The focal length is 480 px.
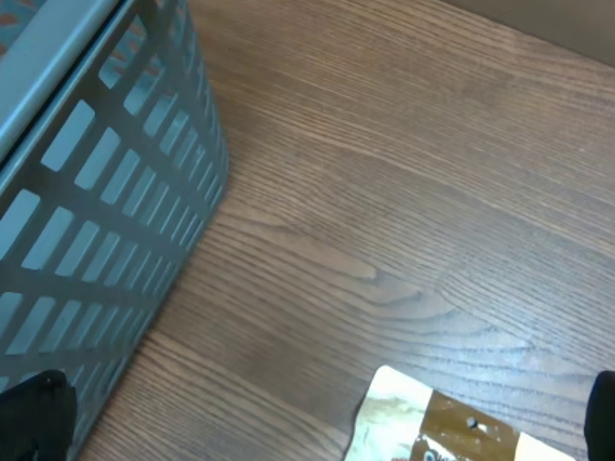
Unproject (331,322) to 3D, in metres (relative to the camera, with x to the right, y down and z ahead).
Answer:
(0.019, 0.073, 0.380)

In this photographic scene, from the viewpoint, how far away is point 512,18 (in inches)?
16.85

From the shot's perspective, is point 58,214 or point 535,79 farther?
point 535,79

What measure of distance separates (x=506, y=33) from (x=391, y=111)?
0.13 m

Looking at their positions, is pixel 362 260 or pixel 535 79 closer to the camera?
pixel 362 260

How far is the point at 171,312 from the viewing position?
39.1 centimetres

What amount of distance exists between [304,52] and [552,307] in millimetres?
305

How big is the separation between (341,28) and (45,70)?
13.69 inches

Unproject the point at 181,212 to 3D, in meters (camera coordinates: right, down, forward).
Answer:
(-0.085, -0.012, 0.329)

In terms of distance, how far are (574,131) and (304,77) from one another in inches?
9.45

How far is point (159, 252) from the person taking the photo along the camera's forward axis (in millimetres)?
322

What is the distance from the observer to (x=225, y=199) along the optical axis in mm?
411

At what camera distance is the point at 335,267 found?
39.0 cm

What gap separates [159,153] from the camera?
25.8 cm

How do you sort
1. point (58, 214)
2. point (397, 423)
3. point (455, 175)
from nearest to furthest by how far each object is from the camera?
point (58, 214)
point (397, 423)
point (455, 175)

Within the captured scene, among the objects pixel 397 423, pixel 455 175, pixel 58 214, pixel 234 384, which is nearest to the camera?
pixel 58 214

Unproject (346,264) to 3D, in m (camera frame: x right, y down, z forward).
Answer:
(0.031, 0.028, 0.390)

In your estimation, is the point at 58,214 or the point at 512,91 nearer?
the point at 58,214

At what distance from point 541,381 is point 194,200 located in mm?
292

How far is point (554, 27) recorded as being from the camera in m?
0.41

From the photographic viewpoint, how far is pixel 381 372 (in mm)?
367

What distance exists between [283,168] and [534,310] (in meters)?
0.23

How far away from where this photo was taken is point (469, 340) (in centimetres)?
36.9
